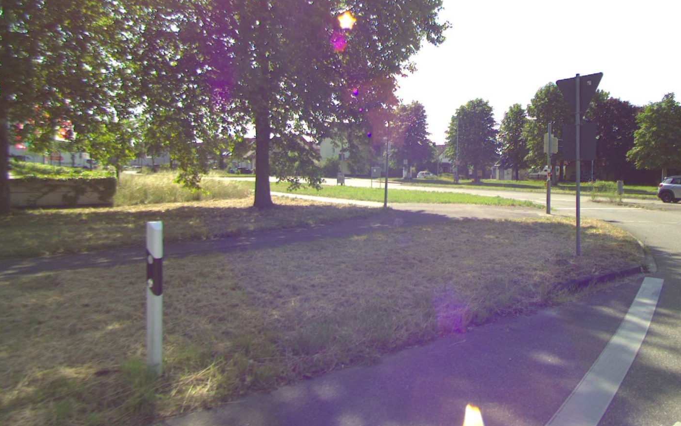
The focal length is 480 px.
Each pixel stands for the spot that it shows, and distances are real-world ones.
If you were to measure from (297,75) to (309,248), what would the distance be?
768 cm

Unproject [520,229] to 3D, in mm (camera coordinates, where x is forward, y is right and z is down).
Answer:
(12177, 4651, 413)

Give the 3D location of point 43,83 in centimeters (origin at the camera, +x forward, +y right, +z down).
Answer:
(1694, -995, -423)

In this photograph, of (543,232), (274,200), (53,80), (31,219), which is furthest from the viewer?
(274,200)

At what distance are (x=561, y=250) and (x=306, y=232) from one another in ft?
21.8

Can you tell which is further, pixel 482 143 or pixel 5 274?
pixel 482 143

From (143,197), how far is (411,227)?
57.0ft

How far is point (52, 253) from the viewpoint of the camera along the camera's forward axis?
9878 mm

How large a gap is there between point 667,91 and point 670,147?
5653mm

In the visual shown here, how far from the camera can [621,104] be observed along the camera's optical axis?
6473 cm

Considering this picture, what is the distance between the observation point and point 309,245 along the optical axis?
9.96 m

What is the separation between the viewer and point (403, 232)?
38.0 ft

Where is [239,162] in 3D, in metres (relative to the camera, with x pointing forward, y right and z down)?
(22.48, -4.58, -2.25)

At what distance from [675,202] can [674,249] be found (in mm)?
18893

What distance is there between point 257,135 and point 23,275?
13149 millimetres

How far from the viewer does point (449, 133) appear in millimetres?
62087

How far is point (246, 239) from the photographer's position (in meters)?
11.8

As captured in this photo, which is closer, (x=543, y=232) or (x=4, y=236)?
(x=543, y=232)

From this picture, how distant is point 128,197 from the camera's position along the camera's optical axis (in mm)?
25014

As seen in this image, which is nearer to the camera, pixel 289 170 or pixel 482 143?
pixel 289 170

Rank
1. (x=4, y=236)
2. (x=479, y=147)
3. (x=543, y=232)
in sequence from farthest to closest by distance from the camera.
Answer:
(x=479, y=147)
(x=4, y=236)
(x=543, y=232)

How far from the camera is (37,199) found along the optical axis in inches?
849

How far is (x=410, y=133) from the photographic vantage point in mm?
67614
